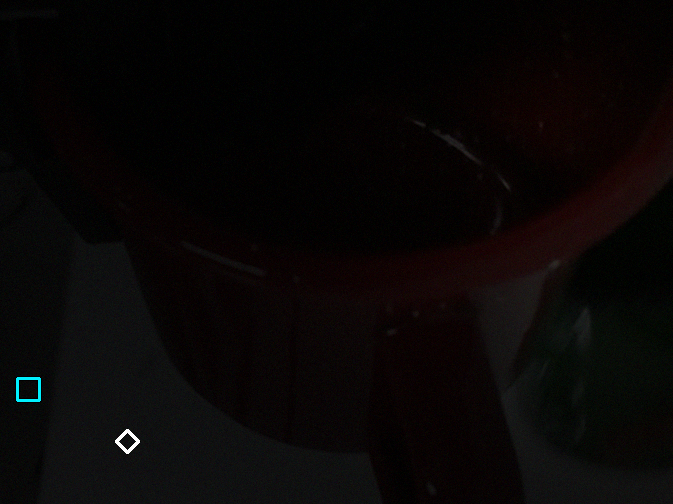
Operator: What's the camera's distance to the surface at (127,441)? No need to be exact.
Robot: 53 cm
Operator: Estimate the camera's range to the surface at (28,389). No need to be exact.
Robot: 122 cm
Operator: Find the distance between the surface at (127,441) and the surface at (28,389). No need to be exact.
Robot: 74 cm
